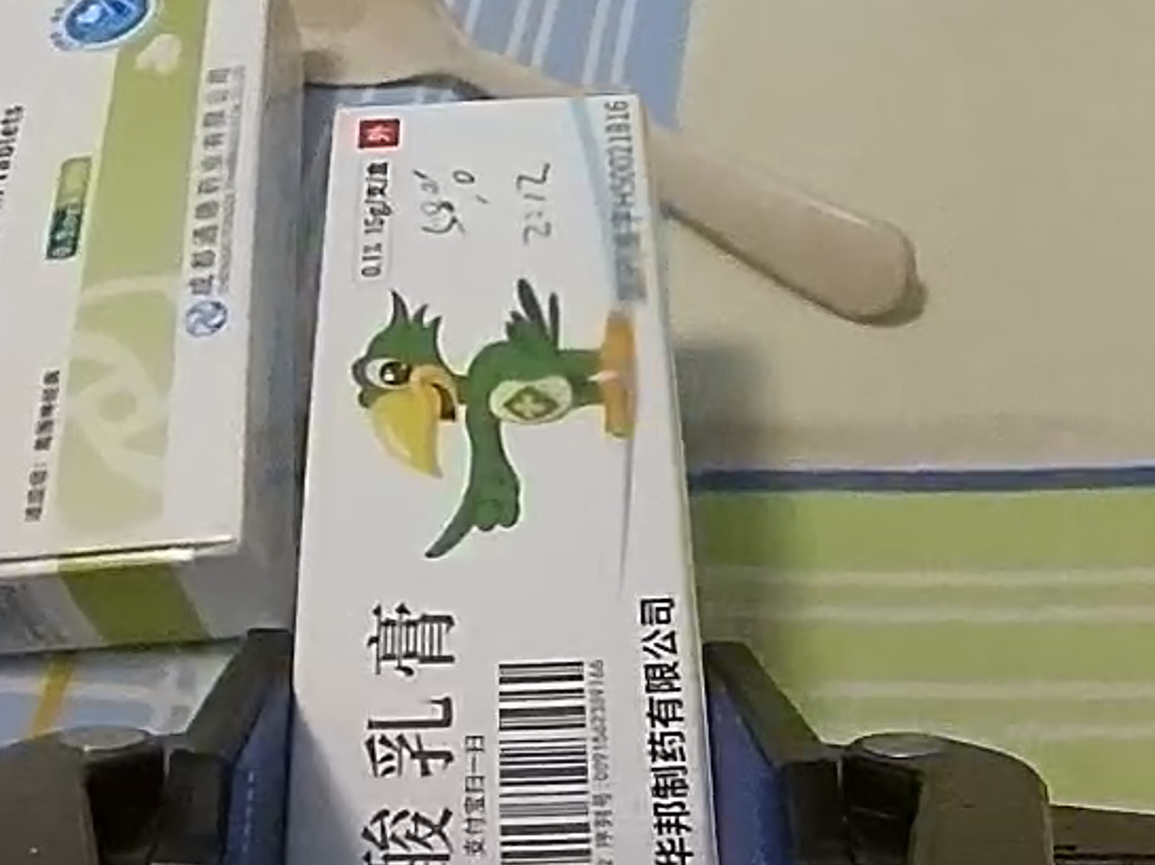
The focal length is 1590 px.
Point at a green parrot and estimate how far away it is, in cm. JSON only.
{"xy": [517, 383], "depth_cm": 15.1}
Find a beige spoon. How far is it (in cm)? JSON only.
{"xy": [375, 20], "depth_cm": 27.2}
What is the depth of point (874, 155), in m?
0.255
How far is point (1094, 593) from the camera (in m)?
0.195
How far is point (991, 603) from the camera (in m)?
0.196
